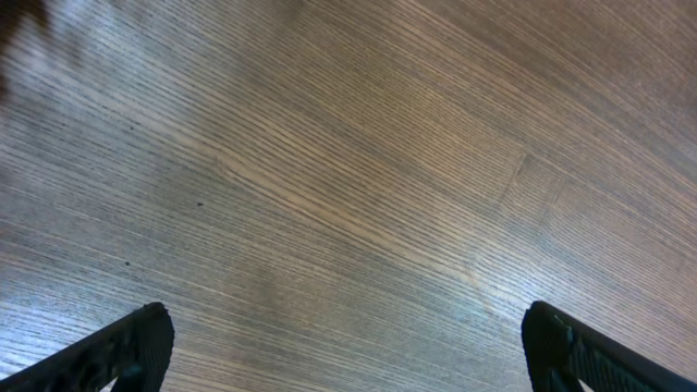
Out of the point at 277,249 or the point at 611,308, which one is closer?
the point at 277,249

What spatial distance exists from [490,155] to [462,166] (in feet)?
0.069

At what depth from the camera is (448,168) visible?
0.709 feet

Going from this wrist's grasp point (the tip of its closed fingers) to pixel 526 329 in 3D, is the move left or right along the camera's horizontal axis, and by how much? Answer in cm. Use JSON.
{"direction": "right", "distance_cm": 4.9}

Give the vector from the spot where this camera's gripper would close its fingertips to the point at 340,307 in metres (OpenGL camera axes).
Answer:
(-0.005, -0.031, -0.111)

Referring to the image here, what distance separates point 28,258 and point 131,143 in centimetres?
7.2

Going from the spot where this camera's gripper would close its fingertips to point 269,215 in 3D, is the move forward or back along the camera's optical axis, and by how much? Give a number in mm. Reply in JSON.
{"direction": "forward", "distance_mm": 97}

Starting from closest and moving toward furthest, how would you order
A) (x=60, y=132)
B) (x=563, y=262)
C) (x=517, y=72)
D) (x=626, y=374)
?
(x=626, y=374) → (x=60, y=132) → (x=517, y=72) → (x=563, y=262)

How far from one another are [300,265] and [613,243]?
0.225m

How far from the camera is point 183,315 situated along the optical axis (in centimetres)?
18.6

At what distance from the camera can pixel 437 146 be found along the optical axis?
0.213m

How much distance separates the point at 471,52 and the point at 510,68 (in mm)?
29

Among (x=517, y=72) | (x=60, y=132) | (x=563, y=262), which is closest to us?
(x=60, y=132)

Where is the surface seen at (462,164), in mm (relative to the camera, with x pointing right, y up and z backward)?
(69, 20, -218)

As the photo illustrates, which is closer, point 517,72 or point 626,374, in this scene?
point 626,374

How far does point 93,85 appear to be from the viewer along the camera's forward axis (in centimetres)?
16.8

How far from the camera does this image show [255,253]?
192 millimetres

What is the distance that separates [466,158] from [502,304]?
10.1cm

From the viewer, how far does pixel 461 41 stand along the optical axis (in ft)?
0.694

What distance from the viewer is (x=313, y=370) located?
20.6cm

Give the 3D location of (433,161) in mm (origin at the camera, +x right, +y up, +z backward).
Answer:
(51, 21, -213)

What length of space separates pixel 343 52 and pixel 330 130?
0.142 ft

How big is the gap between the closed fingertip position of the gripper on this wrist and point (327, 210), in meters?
0.109

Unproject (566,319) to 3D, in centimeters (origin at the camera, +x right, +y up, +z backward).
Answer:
(4.9, -2.8, -8.0)

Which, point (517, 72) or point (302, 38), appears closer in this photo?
point (302, 38)

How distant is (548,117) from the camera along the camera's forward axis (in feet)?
0.757

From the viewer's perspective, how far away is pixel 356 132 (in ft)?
0.658
